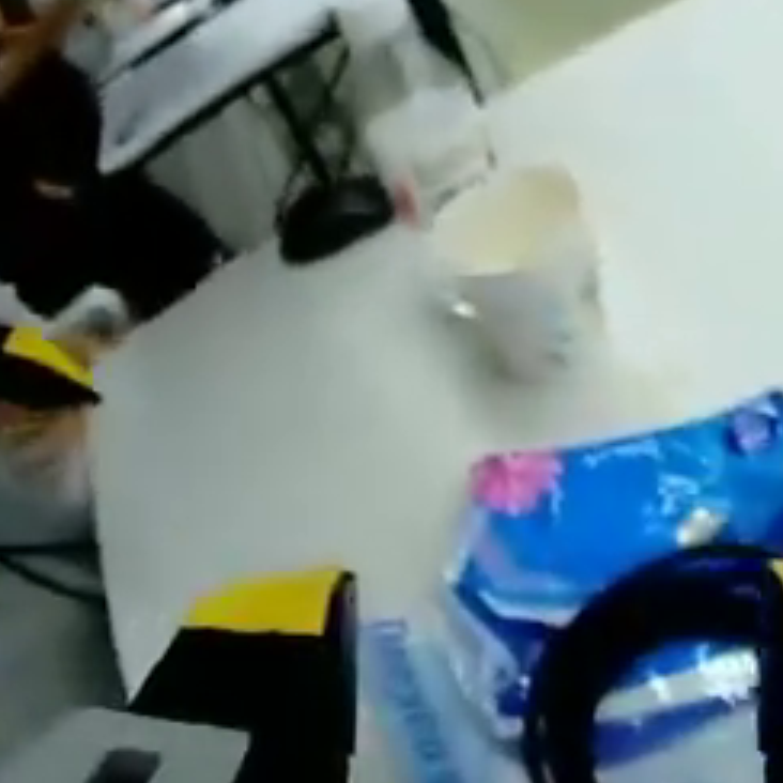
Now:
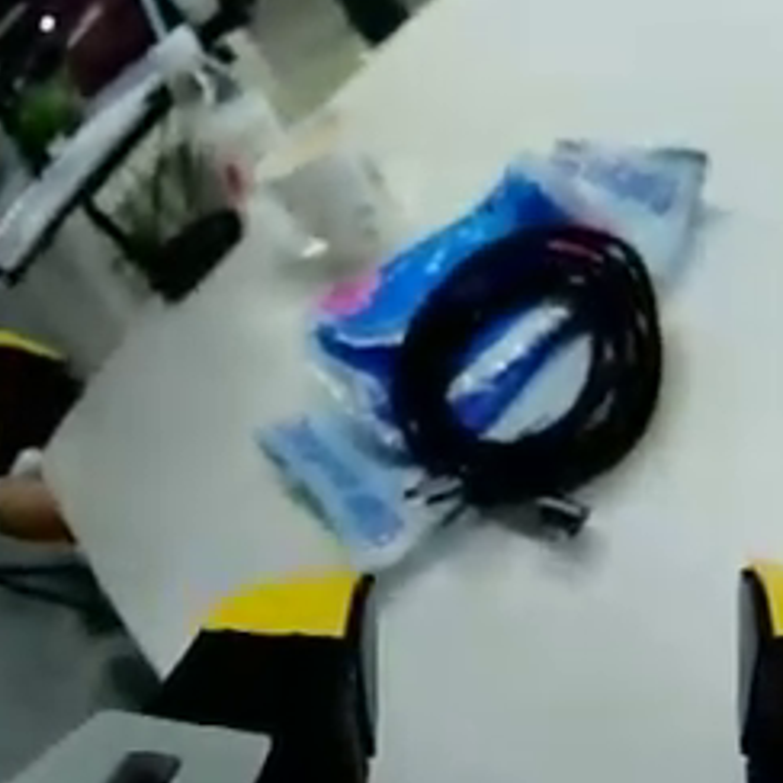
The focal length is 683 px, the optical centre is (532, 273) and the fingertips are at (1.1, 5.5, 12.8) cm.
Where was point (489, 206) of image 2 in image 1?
[730, 434]
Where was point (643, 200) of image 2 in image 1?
out of view
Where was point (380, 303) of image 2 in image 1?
[547, 523]
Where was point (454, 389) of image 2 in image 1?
[602, 715]
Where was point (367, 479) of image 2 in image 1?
[458, 751]
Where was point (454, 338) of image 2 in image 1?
[626, 652]
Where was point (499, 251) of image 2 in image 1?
[702, 572]
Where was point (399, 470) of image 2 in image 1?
[502, 760]
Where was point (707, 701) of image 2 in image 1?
out of view
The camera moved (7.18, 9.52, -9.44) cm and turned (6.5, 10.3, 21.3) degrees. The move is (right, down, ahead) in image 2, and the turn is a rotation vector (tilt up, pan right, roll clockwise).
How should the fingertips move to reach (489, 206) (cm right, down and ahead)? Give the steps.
Match in image 1: (730, 434)
Lens distortion: small
Without the rotation = (730, 434) rotated by (-6.5, -10.3, -21.3) degrees = (666, 447)
Parallax in y = 447 - 206 = 241 px
Pixels from centre = 447 - 273 = 174 px
Depth = (focal length * move down - pixels from centre * move ahead) / parallax = (683 * 9.52 - 174 * (-9.44)) / 241 = (6502.16 - (-1642.56)) / 241 = 8144.72 / 241 = 33.8 cm
Right of the camera = (x - centre x) * depth / focal length = (489 - 532) * 33.8 / 683 = -2.1 cm
Down from the camera = (y - centre y) * depth / focal length = (206 - 273) * 33.8 / 683 = -3.3 cm
From the fingertips = (right, down, depth) - fingertips = (-2.1, -3.3, 33.8) - (1.1, 5.5, 12.8) = (-3.2, -8.8, 21.0) cm
Between the fingers? no
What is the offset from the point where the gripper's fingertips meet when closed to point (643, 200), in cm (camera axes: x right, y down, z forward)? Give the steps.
Match in image 1: out of view, so can't triangulate
Depth ≈ 28.0 cm
Right of the camera = (x - centre x) * depth / focal length = (643 - 532) * 28.0 / 683 = 4.6 cm
Down from the camera = (y - centre y) * depth / focal length = (200 - 273) * 28.0 / 683 = -3.0 cm
From the fingertips = (right, down, depth) - fingertips = (4.6, -3.0, 28.0) - (1.1, 5.5, 12.8) = (3.5, -8.5, 15.2) cm
Between the fingers? no
